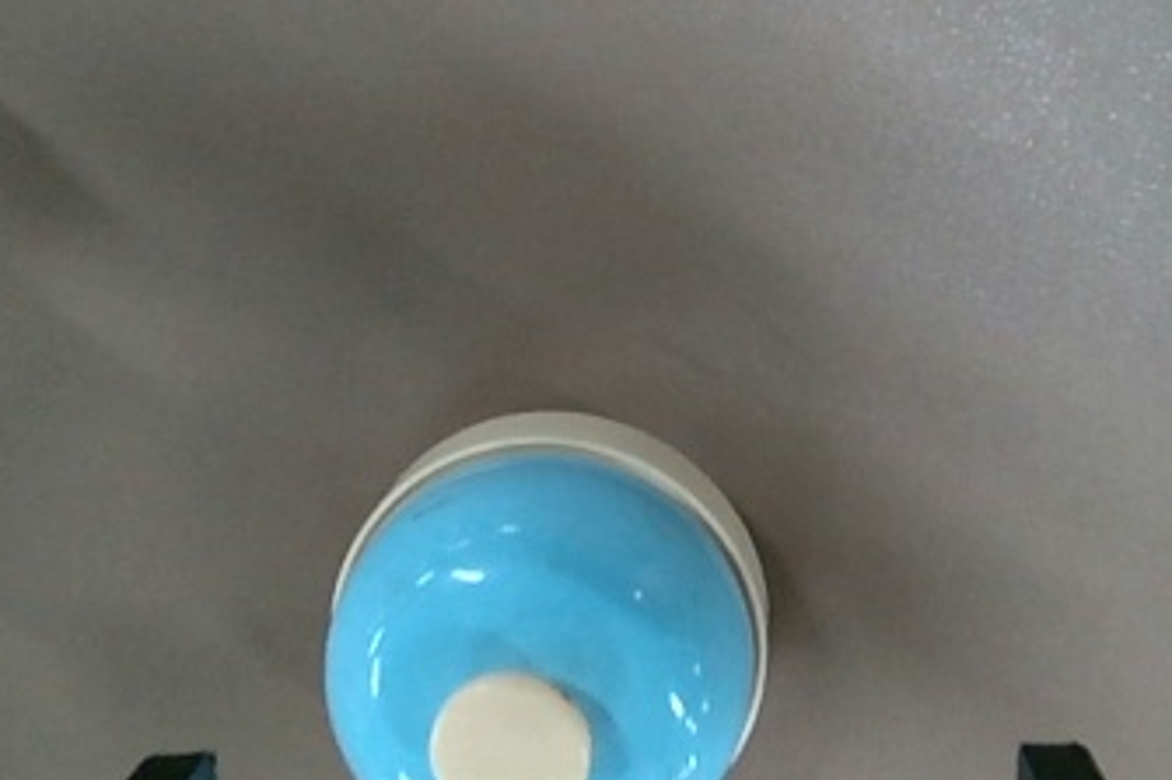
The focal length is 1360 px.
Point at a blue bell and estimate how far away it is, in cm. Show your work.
Position in the image: (530, 645)
Edges: (327, 648), (764, 648)
Span in pixels = 764 - 327 = 437 px
Physical span: about 5.8 cm
Depth = focal length * physical span / span in pixels = 1360 * 5.8 / 437 = 18.1 cm
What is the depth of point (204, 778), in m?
0.146
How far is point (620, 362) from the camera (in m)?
0.199
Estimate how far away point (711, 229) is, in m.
0.195
